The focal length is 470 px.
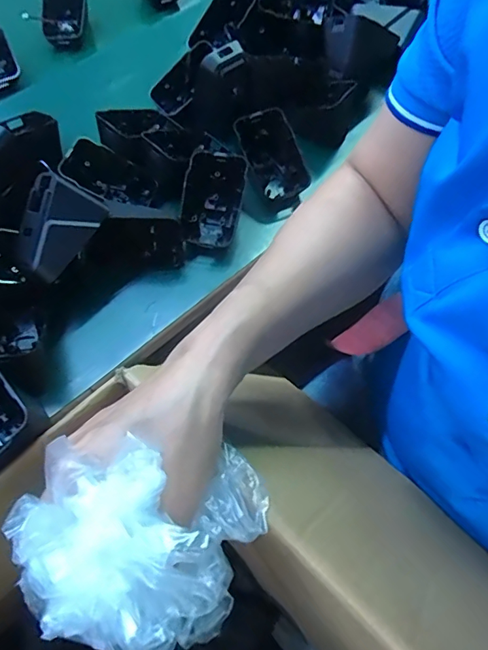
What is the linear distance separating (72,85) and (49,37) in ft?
0.153

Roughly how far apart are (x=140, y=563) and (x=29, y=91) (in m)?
0.464

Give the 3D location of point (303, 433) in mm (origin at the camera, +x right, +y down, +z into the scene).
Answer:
(44, 83, 359)

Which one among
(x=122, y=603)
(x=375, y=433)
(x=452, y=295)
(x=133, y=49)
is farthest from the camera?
(x=133, y=49)

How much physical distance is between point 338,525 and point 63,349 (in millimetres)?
205

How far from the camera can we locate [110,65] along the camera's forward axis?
0.553m

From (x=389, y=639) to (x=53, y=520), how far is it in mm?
166

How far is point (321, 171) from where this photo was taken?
0.425 meters

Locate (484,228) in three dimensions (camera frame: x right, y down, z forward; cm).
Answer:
(10.0, -4.0, 20.9)

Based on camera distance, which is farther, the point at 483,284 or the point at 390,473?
the point at 390,473

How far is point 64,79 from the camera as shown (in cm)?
50.5

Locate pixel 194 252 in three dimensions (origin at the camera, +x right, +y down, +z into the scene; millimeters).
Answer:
(-37, -53, 353)

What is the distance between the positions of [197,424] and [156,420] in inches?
0.79

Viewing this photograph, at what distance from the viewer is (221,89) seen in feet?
1.329

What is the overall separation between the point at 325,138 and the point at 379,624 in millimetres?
364

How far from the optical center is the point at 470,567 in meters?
0.300

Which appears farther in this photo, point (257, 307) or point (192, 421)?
point (257, 307)

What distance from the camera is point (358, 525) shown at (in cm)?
28.4

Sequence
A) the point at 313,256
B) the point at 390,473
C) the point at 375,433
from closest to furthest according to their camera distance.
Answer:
the point at 313,256 → the point at 390,473 → the point at 375,433

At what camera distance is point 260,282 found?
28.2cm

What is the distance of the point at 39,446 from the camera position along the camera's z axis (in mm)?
265

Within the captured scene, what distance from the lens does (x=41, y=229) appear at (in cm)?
28.7

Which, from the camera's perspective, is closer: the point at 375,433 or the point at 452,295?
the point at 452,295
